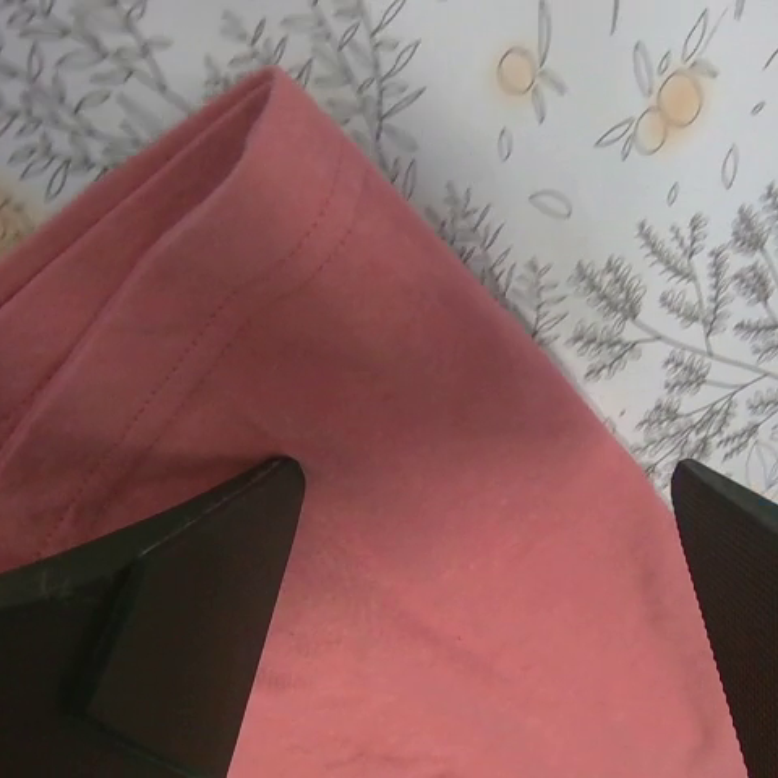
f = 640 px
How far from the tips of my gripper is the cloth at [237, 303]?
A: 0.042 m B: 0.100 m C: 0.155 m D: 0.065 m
D
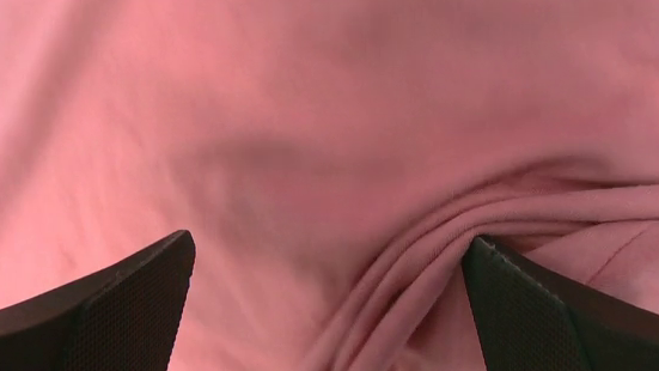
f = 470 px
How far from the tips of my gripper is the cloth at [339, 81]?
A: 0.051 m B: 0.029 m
A
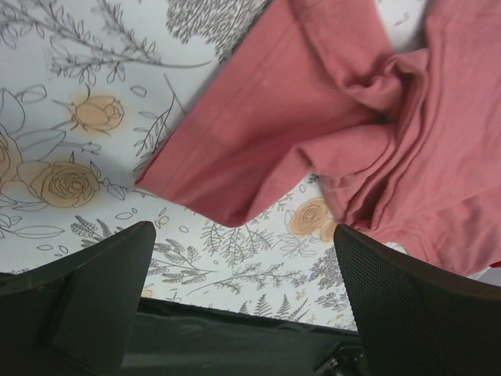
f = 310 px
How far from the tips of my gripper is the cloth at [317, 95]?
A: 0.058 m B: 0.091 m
B
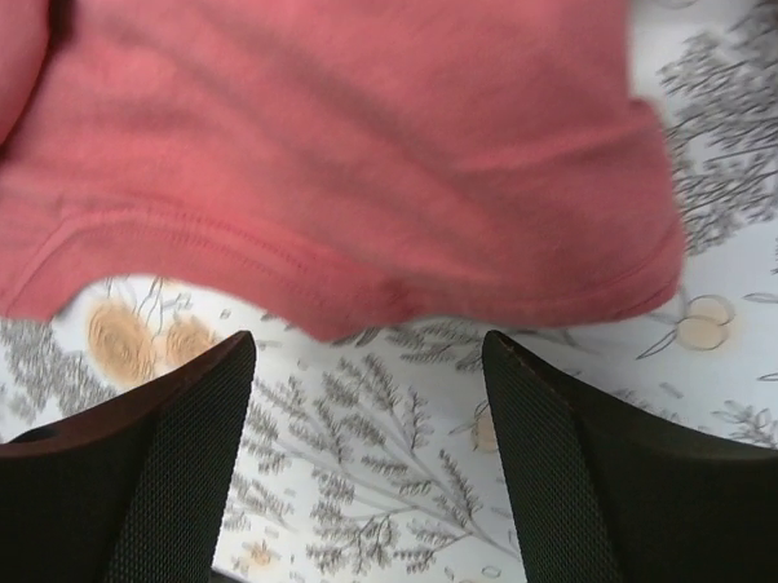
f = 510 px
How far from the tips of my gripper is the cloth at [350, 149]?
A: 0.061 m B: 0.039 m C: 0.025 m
A
